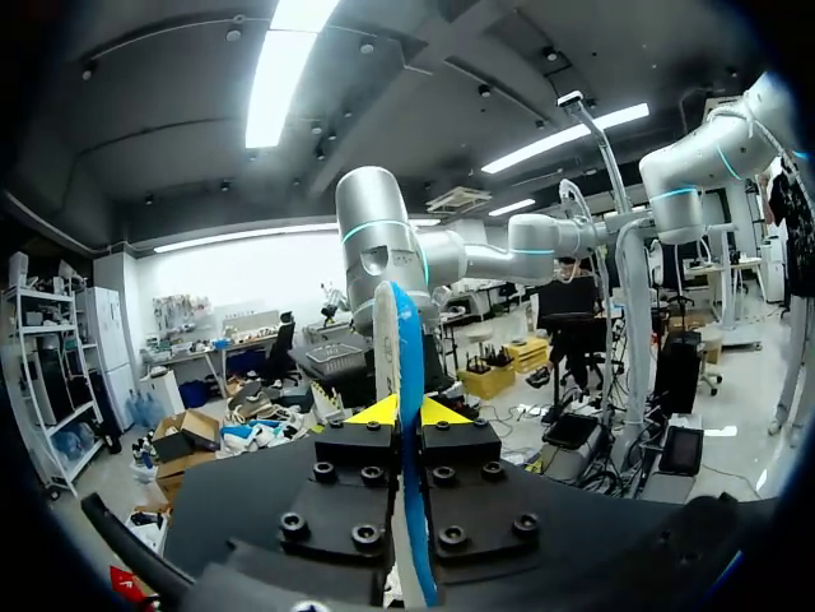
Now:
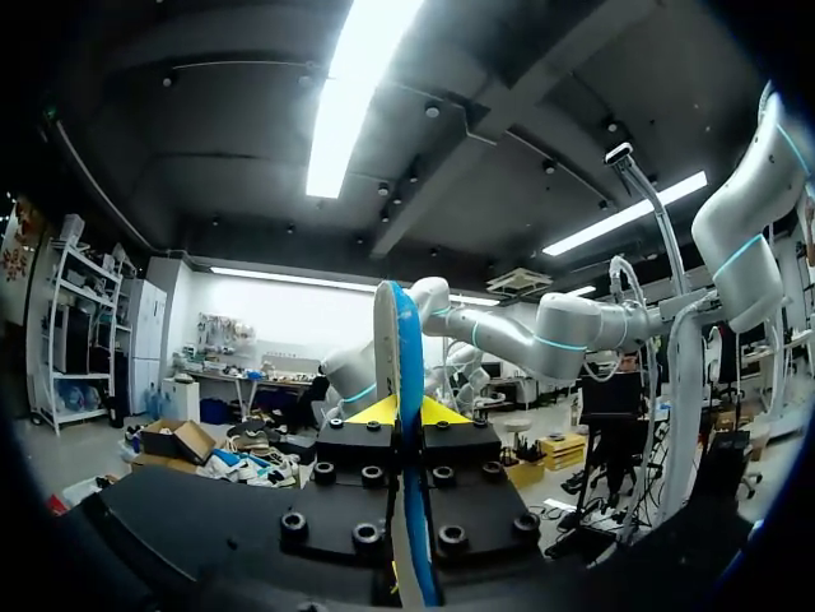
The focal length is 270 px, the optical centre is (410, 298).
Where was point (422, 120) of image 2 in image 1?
[356, 57]
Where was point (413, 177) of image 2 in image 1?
[347, 112]
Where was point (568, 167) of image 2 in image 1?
[504, 91]
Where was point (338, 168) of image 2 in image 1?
[277, 119]
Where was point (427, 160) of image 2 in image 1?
[361, 94]
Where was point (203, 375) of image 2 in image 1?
[173, 361]
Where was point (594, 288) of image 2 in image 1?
[533, 201]
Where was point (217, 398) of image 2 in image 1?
[192, 379]
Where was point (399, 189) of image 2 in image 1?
[333, 125]
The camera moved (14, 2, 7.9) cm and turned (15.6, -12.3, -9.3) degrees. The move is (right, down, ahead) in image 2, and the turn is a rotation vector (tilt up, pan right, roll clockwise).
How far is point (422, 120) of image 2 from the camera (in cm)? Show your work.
In image 1: (356, 57)
Lens distortion: too large to triangulate
Depth by eye: about 229.6 cm
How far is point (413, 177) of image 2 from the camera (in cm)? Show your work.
In image 1: (347, 112)
Lens distortion: too large to triangulate
Depth by eye: about 294.3 cm
